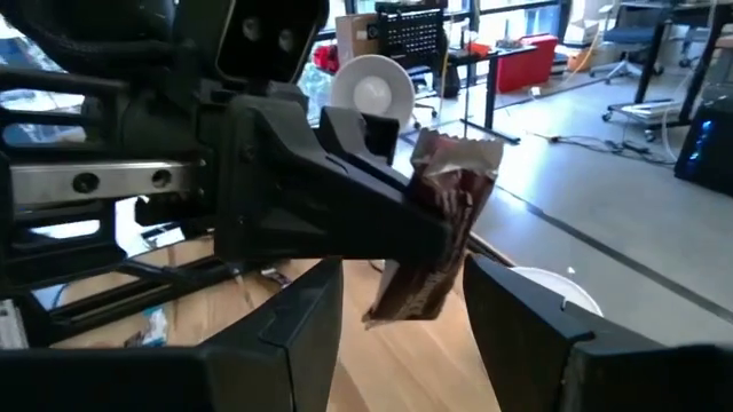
Q1. Could you estimate how far the candy bar at (457, 211) is from the fingertips of the gripper?
A1. around 0.025 m

